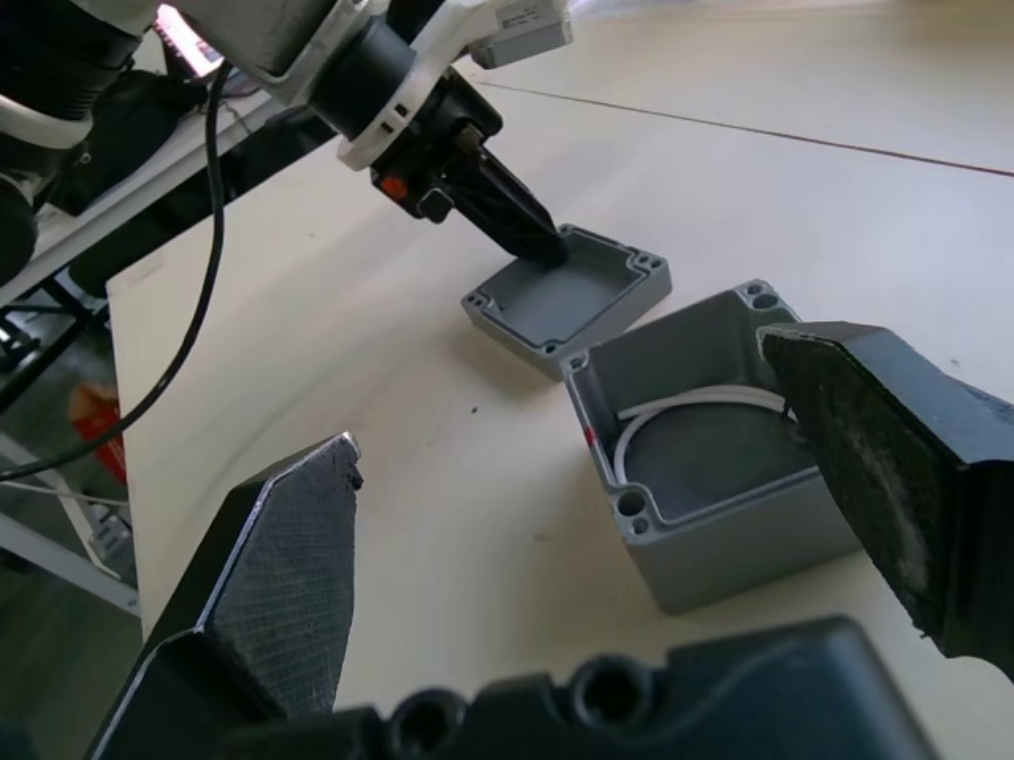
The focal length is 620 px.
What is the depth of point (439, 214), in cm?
30.9
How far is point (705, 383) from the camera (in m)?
0.235
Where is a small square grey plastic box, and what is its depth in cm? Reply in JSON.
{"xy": [723, 510], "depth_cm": 15.8}
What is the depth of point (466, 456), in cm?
27.0
